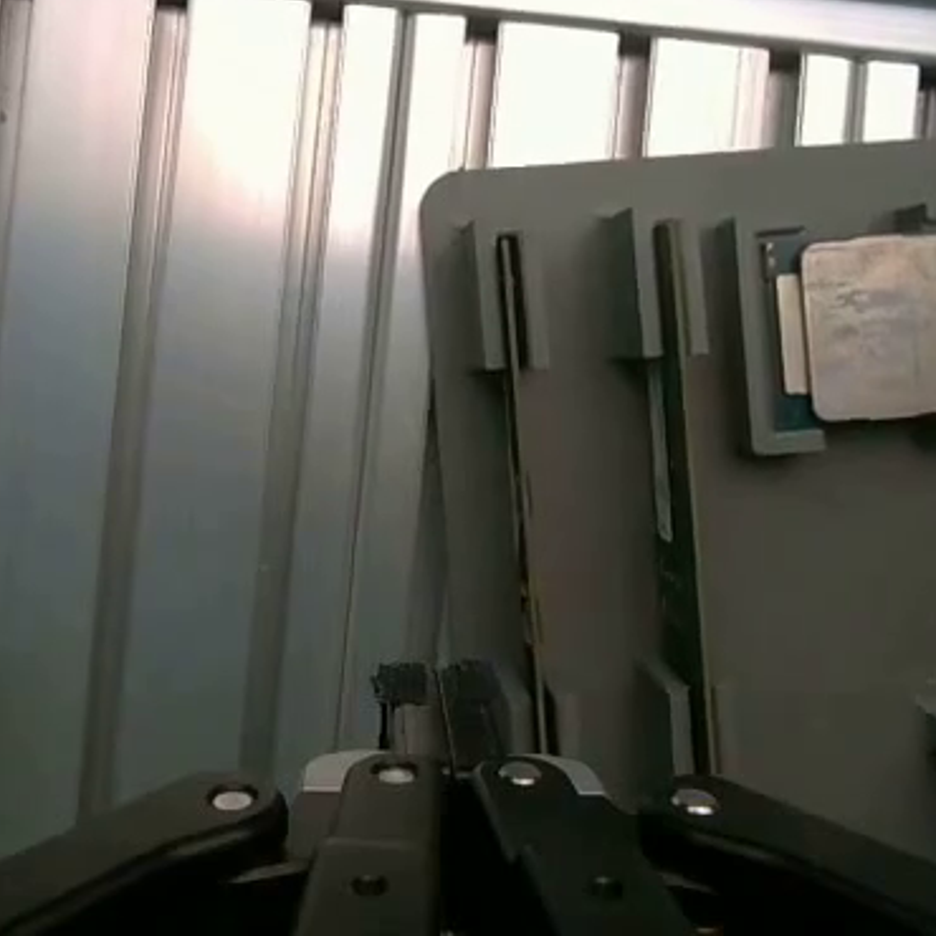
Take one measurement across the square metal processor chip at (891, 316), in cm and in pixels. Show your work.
Real size ≈ 4.4 cm
Endpoints: (885, 235), (899, 419)
Size in the image = √((899 − 885)² + (419 − 235)²) = 185 px
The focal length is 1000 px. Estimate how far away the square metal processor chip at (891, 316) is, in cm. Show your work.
Distance from the camera = focal length × real size / size in the image = 1000 × 4.4 / 185 = 23.8 cm
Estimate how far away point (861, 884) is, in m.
0.082
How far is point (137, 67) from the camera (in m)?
0.254
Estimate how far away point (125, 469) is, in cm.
25.1
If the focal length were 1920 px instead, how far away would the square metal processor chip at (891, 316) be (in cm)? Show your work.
Distance from the camera = focal length × real size / size in the image = 1920 × 4.4 / 185 = 45.7 cm
